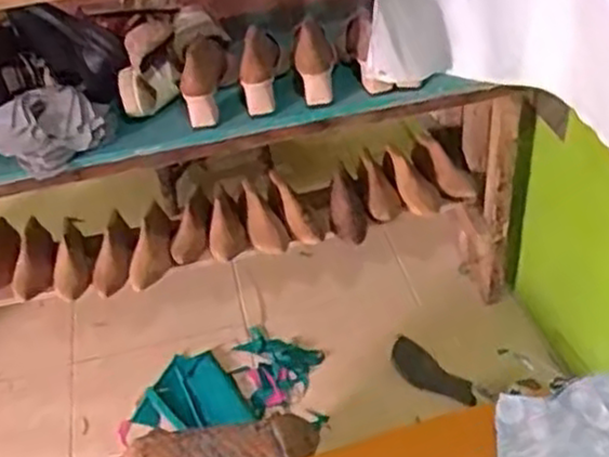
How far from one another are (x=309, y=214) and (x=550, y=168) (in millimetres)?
531

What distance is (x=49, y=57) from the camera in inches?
55.09

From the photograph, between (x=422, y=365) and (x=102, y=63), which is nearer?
(x=102, y=63)

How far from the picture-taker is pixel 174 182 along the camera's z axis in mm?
2245

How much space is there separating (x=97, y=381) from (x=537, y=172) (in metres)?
1.08

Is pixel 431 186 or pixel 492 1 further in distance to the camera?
pixel 431 186

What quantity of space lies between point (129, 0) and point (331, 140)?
905 mm

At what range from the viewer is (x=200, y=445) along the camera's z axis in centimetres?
127.7

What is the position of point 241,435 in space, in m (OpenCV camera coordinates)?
(-0.103, 0.341, 1.281)

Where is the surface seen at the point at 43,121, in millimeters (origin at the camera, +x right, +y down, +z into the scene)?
(-438, -179, 1323)

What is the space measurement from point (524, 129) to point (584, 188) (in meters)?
0.19

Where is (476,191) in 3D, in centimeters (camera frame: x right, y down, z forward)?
(39.9, -8.6, 179.9)

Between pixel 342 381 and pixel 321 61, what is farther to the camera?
pixel 342 381

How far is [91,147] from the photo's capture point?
52.10 inches

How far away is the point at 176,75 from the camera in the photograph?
137.8cm

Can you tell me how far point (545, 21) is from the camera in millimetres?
1347

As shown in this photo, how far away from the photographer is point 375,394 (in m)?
1.67

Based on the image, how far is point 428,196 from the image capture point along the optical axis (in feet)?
5.78

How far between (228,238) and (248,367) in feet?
0.98

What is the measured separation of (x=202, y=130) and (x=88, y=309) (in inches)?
31.73

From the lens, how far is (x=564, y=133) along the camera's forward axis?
4.908 feet
